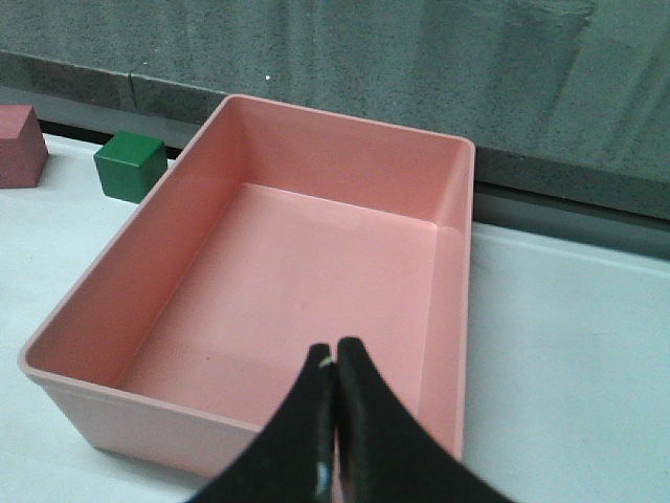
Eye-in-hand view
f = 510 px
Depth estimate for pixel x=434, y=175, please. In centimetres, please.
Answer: I'd estimate 50.4 centimetres.
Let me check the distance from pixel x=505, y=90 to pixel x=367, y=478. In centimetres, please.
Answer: It comes to 58.7 centimetres.
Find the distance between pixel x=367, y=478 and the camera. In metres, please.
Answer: The camera is 0.065 metres from pixel x=367, y=478.
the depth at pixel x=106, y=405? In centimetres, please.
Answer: 28.3 centimetres or so.
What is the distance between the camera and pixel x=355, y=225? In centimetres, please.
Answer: The depth is 52.7 centimetres.
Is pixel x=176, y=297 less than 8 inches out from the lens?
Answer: no
